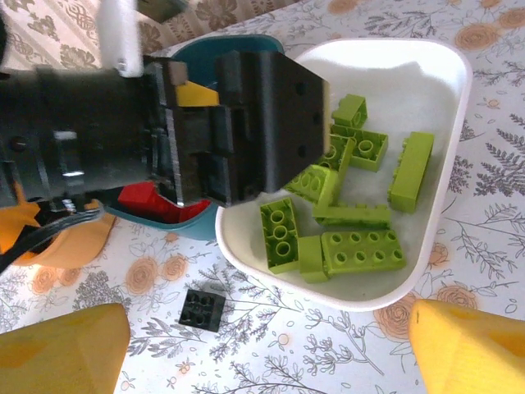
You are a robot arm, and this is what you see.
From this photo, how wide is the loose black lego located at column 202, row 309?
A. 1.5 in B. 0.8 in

A.

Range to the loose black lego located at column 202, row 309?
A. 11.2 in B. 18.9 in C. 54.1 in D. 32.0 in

A.

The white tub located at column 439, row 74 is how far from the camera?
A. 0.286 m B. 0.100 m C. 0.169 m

A.

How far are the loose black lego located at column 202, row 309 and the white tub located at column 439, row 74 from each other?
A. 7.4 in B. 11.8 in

B.

